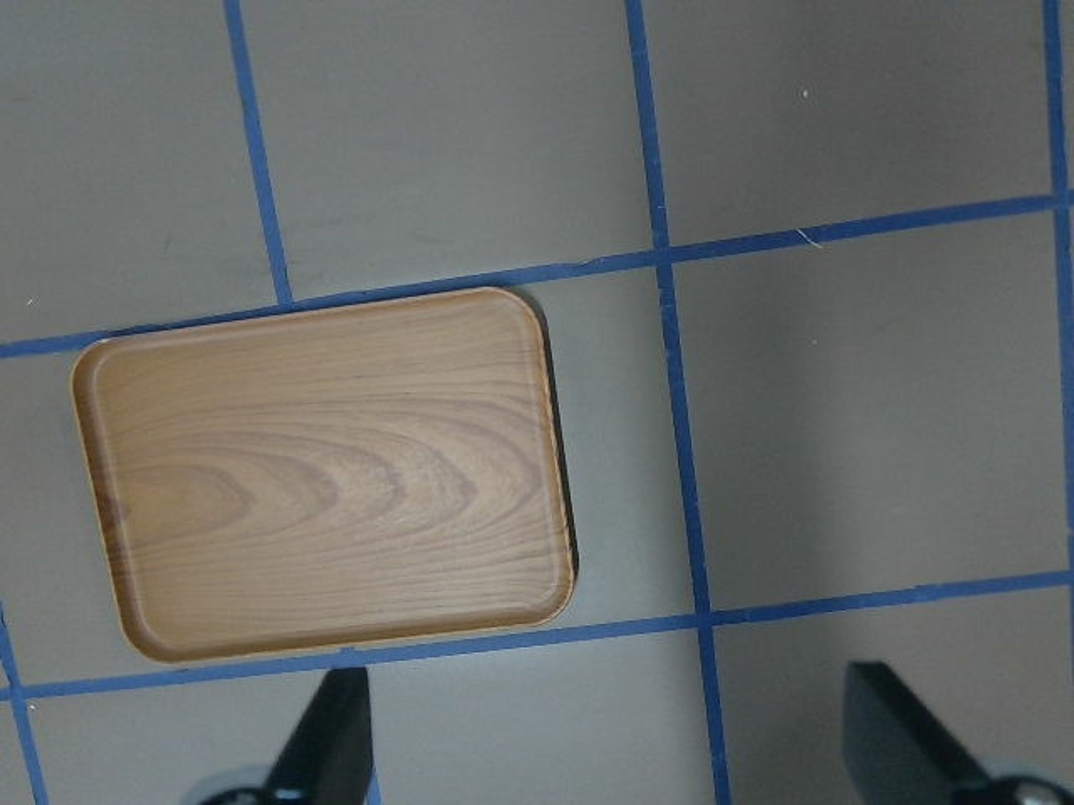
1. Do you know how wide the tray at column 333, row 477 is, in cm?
31.3
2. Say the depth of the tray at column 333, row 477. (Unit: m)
0.516
